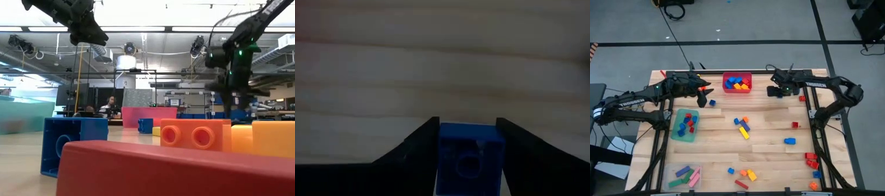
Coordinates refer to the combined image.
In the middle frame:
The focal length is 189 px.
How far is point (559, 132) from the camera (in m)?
0.134
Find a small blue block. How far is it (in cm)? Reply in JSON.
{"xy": [471, 154], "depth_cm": 8.0}
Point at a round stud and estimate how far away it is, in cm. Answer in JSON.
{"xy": [467, 168], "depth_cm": 8.3}
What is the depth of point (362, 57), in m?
0.142
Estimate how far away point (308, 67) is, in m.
0.148
